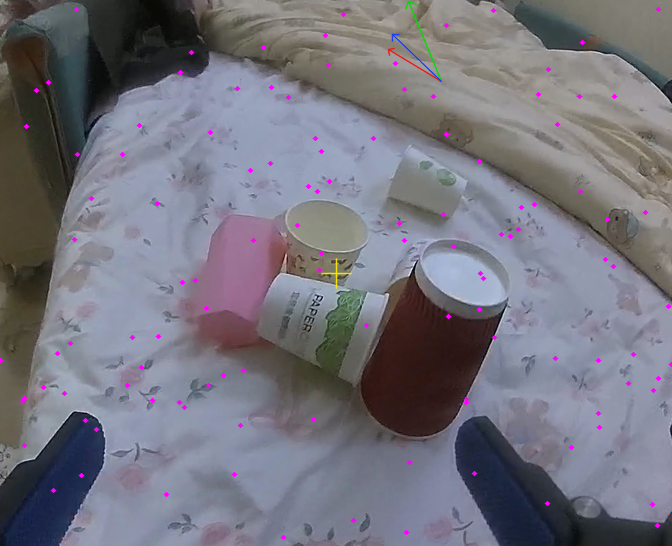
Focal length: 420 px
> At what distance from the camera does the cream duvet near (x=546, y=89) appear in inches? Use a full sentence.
The estimated depth of the cream duvet near (x=546, y=89) from the camera is 31.0 in.
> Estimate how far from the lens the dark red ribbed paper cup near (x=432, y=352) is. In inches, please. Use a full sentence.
In camera coordinates, the dark red ribbed paper cup near (x=432, y=352) has a depth of 9.4 in.
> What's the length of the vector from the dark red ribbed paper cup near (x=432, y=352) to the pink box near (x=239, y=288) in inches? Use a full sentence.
The dark red ribbed paper cup near (x=432, y=352) and the pink box near (x=239, y=288) are 5.8 in apart.
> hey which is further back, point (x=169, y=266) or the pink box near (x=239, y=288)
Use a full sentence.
As for point (x=169, y=266) and the pink box near (x=239, y=288), the farther away is point (x=169, y=266).
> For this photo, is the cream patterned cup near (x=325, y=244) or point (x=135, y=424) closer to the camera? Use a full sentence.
Between the cream patterned cup near (x=325, y=244) and point (x=135, y=424), the one more in the foreground is point (x=135, y=424).
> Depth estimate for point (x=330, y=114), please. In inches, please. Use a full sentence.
The camera sees point (x=330, y=114) at a depth of 25.8 in.
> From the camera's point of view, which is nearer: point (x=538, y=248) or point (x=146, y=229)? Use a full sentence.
Checking point (x=538, y=248) against point (x=146, y=229), the one with less depth is point (x=146, y=229).
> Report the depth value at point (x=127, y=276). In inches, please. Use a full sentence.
The depth of point (x=127, y=276) is 13.2 in.
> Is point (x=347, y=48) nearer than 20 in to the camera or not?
No.
